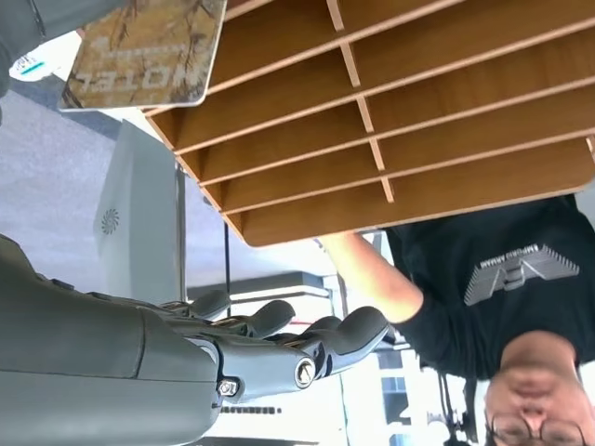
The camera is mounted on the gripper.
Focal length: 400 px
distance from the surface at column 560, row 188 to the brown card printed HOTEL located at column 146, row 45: 8 inches
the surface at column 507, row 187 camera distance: 8 inches
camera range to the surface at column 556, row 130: 7 inches
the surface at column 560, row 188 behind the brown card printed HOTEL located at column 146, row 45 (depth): 3 inches
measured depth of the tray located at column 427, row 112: 7 inches
